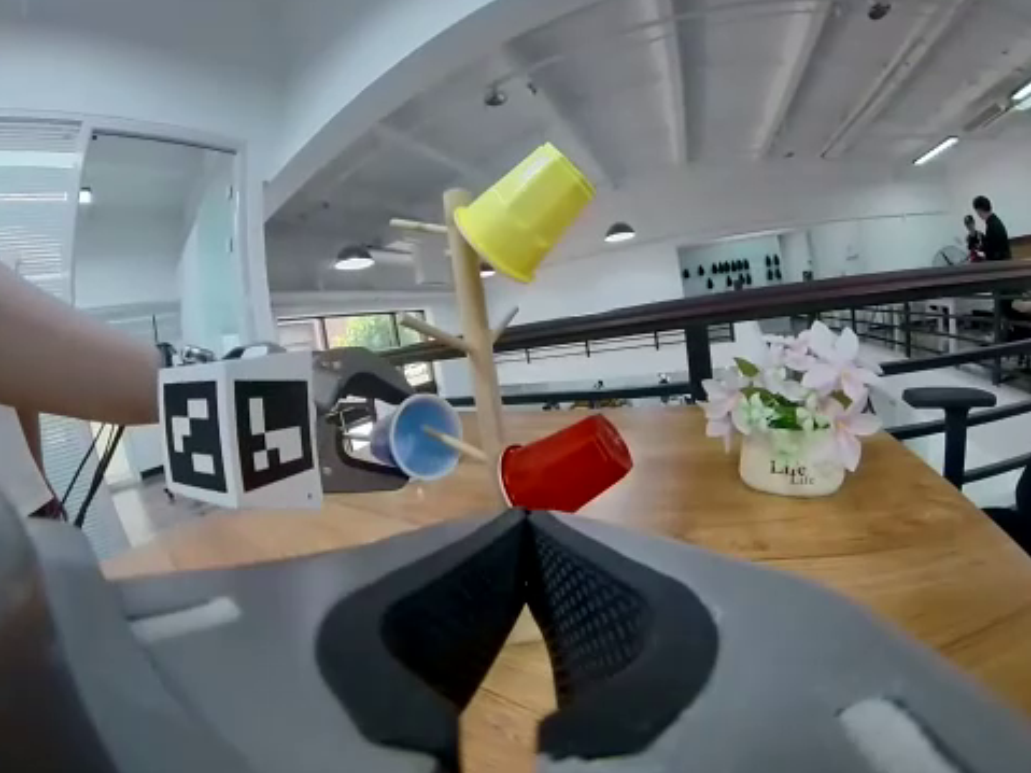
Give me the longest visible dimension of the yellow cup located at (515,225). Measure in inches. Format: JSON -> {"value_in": 3.0}
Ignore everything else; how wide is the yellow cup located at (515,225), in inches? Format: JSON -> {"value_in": 2.1}
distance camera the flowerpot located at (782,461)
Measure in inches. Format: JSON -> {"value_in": 11.2}
